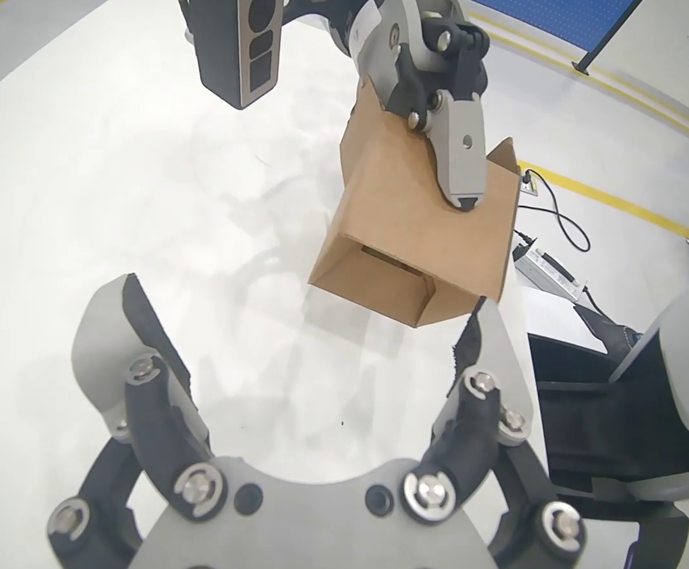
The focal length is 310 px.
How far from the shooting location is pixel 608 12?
2253mm

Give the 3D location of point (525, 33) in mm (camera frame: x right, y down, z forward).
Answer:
(1514, -2085, 2519)

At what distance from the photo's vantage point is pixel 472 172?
146mm

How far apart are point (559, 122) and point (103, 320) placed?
260.7 centimetres

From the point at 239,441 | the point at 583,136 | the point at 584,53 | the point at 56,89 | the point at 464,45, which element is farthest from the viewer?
the point at 584,53

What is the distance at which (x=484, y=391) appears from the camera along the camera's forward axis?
0.282 ft

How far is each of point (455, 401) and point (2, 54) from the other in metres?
2.03

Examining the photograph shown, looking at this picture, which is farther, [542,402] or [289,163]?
[542,402]

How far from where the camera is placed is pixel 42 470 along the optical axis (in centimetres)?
15.2

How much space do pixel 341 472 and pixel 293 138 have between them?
33.4 cm

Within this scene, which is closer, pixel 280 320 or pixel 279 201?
pixel 280 320

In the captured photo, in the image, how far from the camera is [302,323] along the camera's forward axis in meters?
0.25

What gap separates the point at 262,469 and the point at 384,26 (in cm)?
27.1

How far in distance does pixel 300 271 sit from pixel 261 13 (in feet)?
0.59

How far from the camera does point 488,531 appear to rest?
21.8 cm

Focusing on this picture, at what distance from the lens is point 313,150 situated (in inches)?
13.73

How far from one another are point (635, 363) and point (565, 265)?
0.95 meters

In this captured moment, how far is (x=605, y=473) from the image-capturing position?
56.6cm

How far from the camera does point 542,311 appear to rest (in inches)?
27.14

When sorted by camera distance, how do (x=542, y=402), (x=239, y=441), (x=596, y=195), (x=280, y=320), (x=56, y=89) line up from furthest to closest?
(x=596, y=195)
(x=542, y=402)
(x=56, y=89)
(x=280, y=320)
(x=239, y=441)

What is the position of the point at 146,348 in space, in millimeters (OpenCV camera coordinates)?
(-54, 17, 78)

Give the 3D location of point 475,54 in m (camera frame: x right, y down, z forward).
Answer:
(0.058, -0.101, 0.136)

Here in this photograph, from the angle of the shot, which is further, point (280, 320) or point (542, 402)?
point (542, 402)
